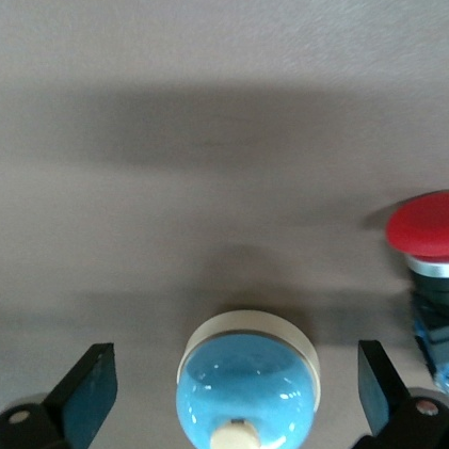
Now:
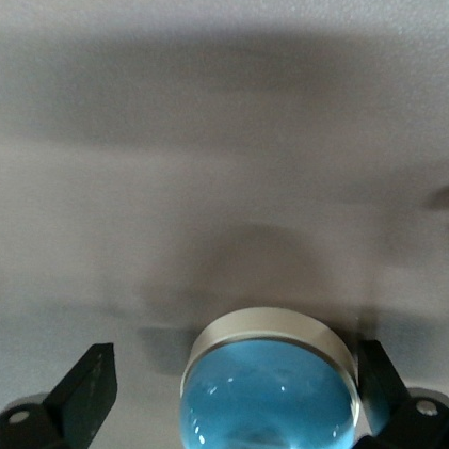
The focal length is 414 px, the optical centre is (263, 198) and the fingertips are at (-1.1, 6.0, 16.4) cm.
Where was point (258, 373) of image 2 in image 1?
[238, 360]
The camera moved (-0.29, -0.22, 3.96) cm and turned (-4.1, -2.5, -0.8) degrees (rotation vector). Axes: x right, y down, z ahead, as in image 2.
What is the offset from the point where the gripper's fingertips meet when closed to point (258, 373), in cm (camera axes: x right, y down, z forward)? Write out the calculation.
Match in image 1: (238, 360)
Lens distortion: small
With the camera's turn undone = (238, 360) rotated by (4.1, 2.5, 0.8) degrees = (254, 326)
Disparity in y = 326 − 373 = -47 px
Pixels from centre = 326 − 198 = 128 px
Depth = (focal length × move down − pixels from centre × move ahead) / disparity = (414 × (-0.22) − 128 × 3.96) / (-47) = (-91.08 − 506.88) / (-47) = -597.96 / (-47) = 12.7 cm
Right of the camera = (x − centre x) × depth / focal length = (258 − 263) × 12.7 / 414 = -0.2 cm
Down from the camera = (y − centre y) × depth / focal length = (373 − 198) × 12.7 / 414 = 5.4 cm
From the fingertips = (right, down, depth) − fingertips = (-0.2, 5.4, 12.7) − (-1.1, 6.0, 16.4) = (0.9, -0.6, -3.7) cm
Between the fingers? maybe
